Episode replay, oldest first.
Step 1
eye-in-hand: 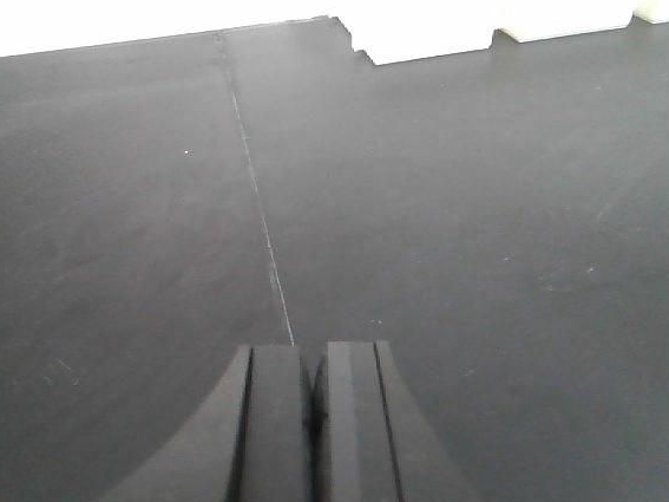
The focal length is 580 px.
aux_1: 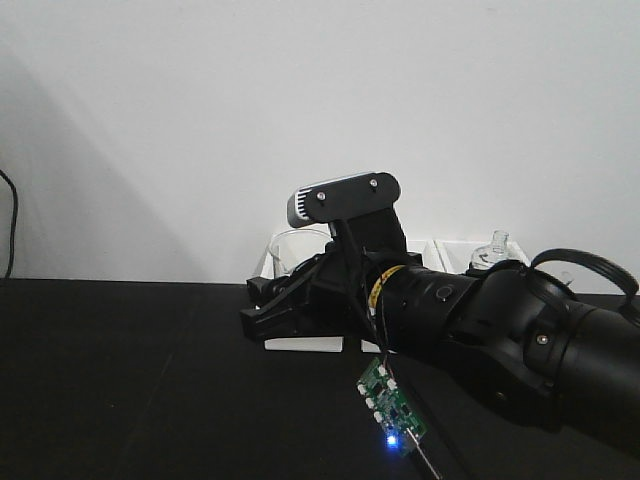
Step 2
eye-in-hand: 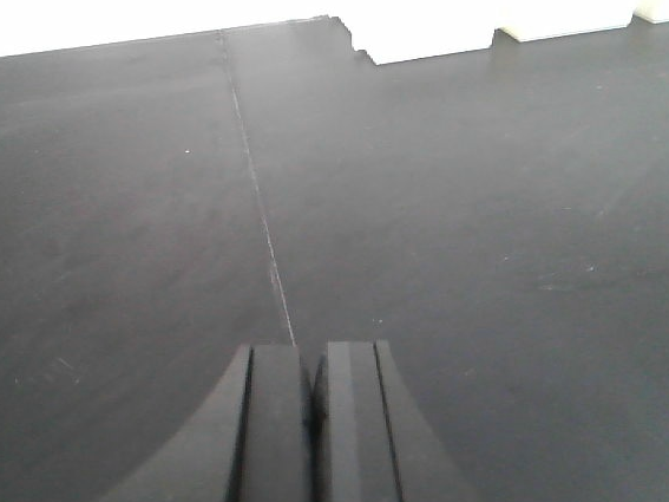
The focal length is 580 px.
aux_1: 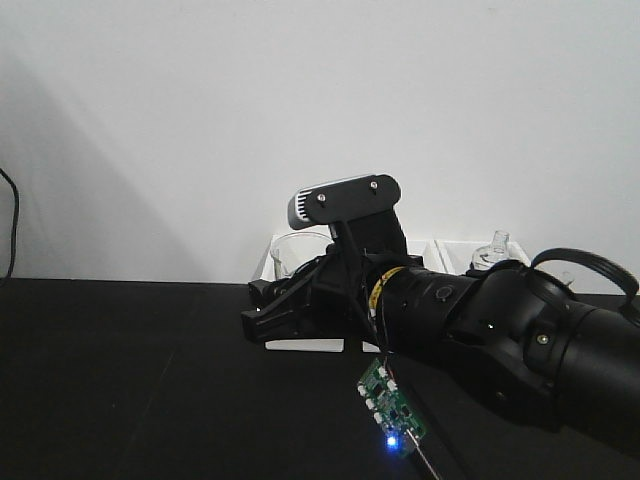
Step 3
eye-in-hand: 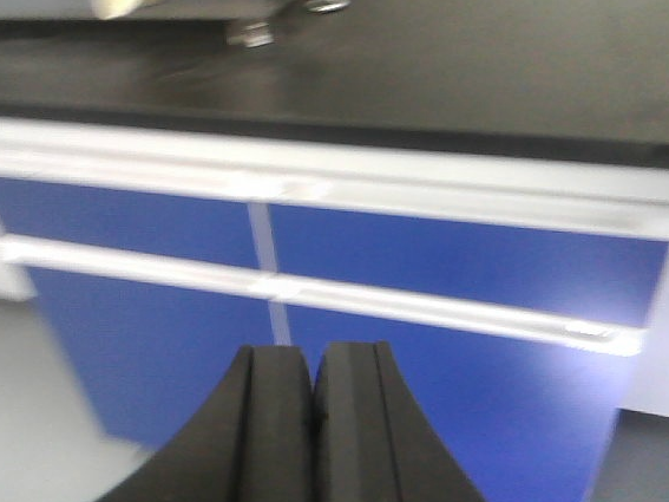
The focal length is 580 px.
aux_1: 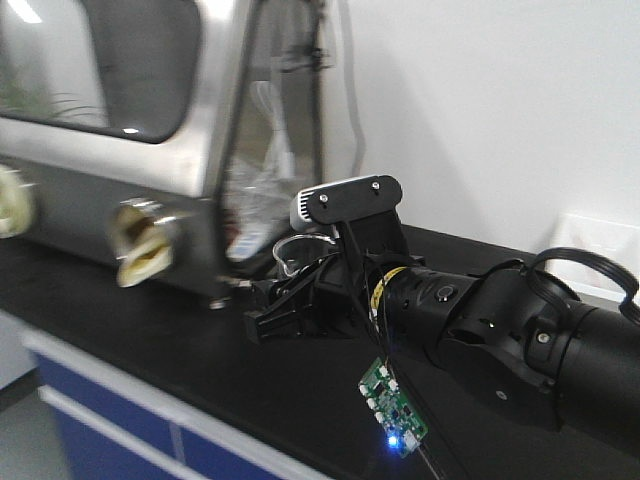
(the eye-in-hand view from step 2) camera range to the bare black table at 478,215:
39.0 cm
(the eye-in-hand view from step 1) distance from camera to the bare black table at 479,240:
36.9 cm
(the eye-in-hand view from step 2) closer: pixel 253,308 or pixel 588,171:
Pixel 253,308
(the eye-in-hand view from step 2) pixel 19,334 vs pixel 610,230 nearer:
Pixel 19,334
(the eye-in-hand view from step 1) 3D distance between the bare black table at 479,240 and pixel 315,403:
29.0 cm
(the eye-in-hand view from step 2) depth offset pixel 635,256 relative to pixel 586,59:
-23.4 cm
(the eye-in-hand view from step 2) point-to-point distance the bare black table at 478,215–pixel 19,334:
28.7 cm
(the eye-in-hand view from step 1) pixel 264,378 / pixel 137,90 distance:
56.2 cm
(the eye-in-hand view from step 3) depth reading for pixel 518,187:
51.6 cm
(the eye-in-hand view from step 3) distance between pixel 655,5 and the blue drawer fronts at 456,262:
41.6 cm
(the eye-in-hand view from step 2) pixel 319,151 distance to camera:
46.8 cm
